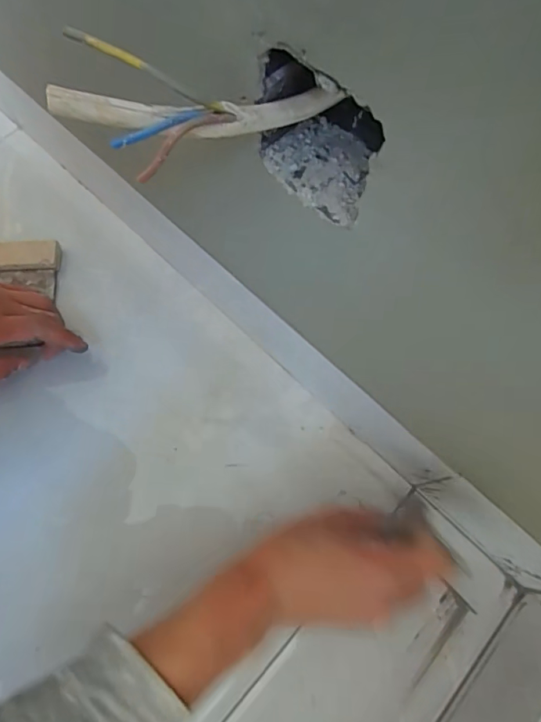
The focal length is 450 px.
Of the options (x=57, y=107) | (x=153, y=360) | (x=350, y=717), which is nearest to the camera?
(x=57, y=107)

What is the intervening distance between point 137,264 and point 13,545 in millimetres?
290

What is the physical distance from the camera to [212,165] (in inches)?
13.71

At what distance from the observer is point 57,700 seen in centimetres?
24.4

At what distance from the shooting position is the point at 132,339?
45.7 cm

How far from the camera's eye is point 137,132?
186 millimetres

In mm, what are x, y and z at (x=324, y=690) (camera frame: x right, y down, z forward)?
(44, 267, 369)

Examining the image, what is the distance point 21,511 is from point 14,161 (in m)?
0.40

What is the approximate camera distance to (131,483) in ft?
1.35

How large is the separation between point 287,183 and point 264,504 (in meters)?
0.28

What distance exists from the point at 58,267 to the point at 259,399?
0.26m

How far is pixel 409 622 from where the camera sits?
0.37 metres

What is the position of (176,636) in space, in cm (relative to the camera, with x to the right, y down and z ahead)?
(-5.6, 16.3, 26.9)

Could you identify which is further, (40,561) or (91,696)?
(40,561)

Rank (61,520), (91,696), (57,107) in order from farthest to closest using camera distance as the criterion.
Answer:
(61,520) → (91,696) → (57,107)

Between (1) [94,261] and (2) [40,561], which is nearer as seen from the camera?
(2) [40,561]

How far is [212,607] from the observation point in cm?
27.8

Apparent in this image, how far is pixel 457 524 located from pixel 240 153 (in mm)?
351

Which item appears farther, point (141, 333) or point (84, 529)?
point (141, 333)

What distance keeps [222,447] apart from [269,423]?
0.163ft

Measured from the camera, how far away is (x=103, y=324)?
0.46 metres

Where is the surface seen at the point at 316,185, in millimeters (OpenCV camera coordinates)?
(23, -88, 228)

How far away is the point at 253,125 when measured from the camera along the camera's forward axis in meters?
0.20
